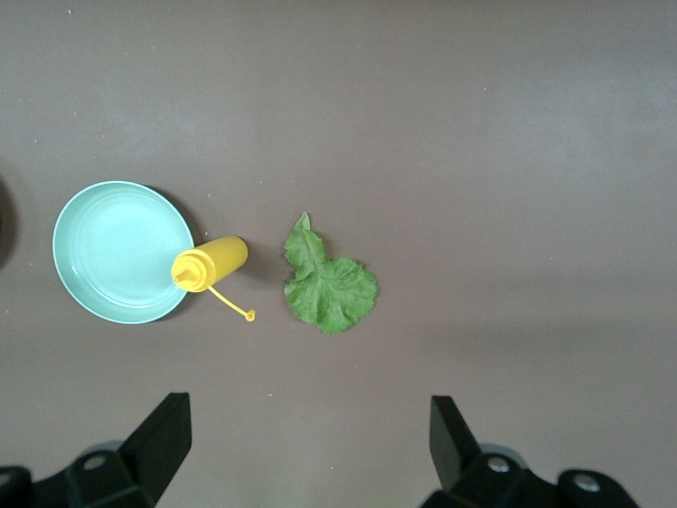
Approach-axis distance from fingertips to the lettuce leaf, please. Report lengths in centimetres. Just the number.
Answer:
40.7
